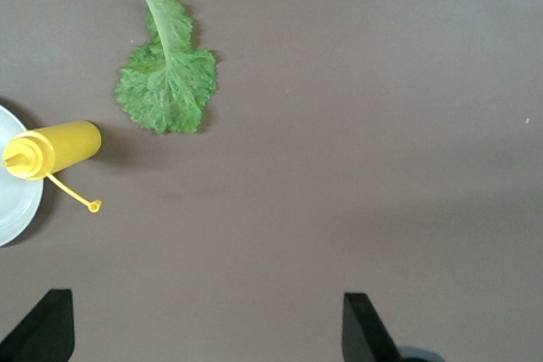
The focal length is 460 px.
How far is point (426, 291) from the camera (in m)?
0.58
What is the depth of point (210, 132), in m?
0.56
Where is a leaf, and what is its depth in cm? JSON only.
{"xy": [166, 85], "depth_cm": 54.1}
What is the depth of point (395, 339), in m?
0.59
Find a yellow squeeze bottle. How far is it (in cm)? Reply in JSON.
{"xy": [37, 154], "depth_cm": 41.8}
